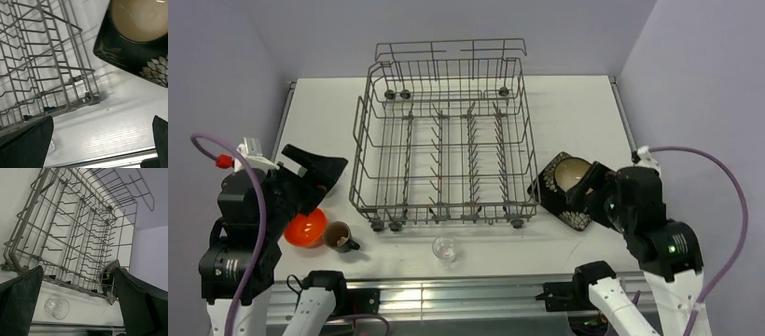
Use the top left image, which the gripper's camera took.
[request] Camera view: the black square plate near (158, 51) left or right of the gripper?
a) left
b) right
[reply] b)
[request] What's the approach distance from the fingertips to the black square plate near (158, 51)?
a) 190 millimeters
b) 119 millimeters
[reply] a)
